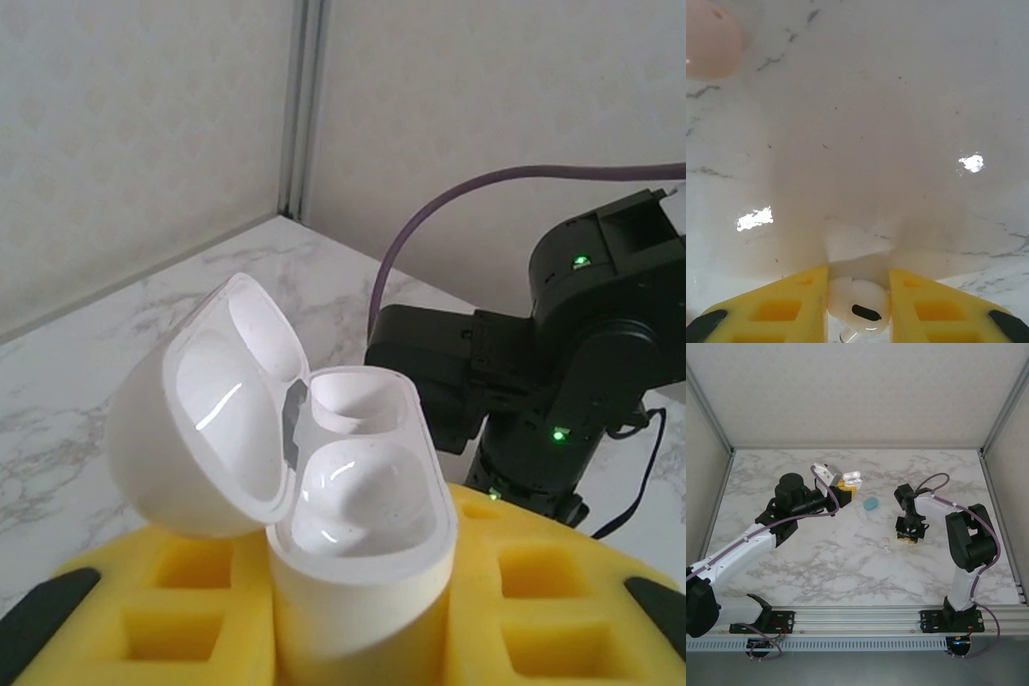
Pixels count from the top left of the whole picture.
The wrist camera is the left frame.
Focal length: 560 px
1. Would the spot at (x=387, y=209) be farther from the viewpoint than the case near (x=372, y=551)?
Yes
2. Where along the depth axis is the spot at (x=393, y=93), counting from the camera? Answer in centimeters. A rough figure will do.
Somewhere near 72 cm.
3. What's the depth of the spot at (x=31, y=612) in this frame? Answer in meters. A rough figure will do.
Looks like 0.06 m.
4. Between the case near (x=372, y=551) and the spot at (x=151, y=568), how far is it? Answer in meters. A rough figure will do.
I get 0.03 m.
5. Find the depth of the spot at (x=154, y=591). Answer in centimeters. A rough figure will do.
Maybe 6 cm.
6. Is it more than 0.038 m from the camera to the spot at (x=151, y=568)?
Yes
